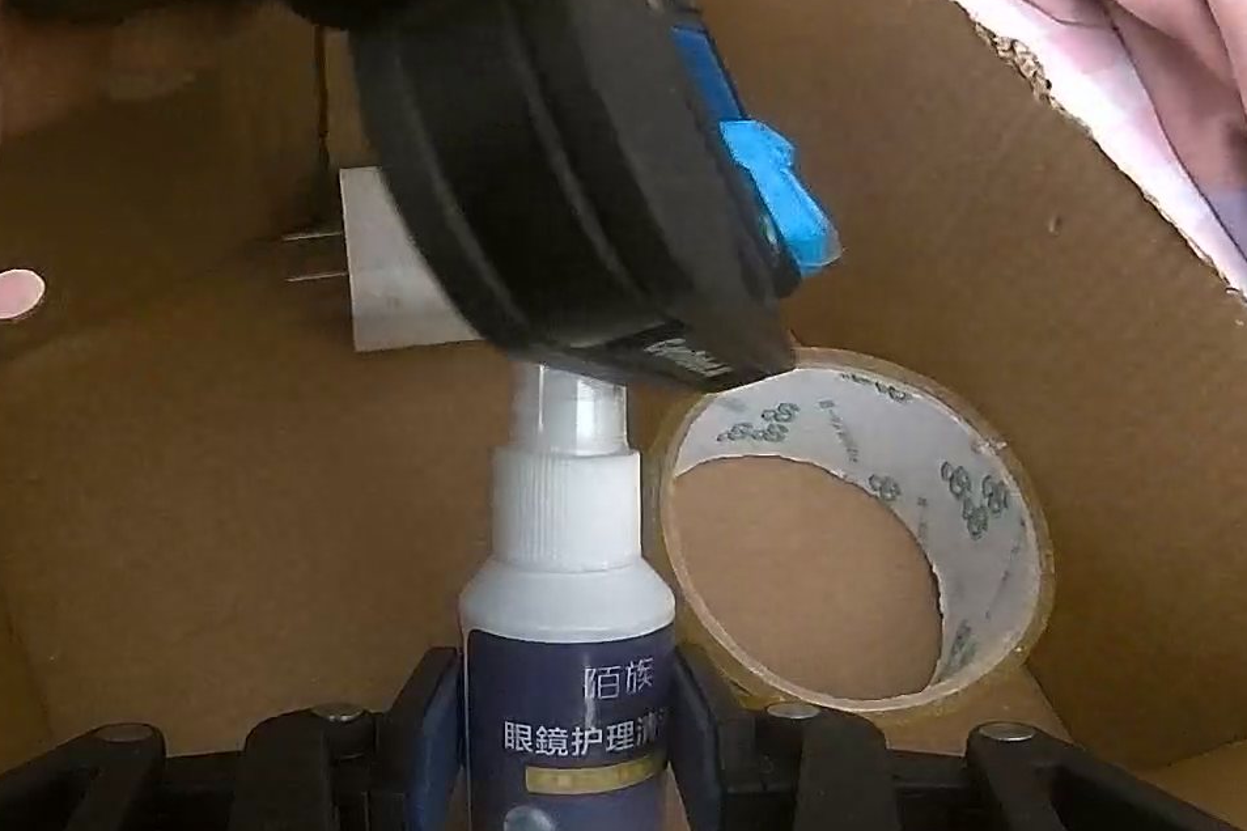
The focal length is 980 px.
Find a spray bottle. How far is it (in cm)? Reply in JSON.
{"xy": [564, 692], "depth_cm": 11.5}
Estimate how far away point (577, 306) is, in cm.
8.0
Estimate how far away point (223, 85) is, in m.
0.19
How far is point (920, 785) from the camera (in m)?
0.09
